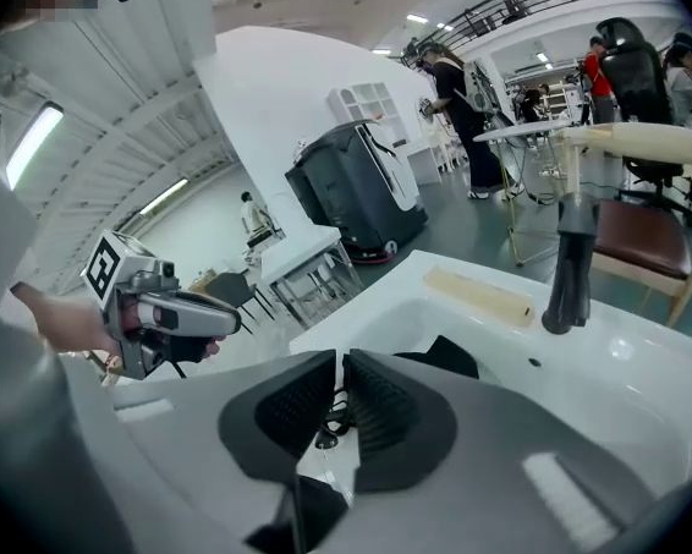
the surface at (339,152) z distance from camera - 1.107 m
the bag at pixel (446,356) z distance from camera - 0.322 m
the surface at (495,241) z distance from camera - 1.066 m
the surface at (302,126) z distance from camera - 2.008 m
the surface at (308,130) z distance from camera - 2.059 m
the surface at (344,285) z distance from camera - 1.638 m
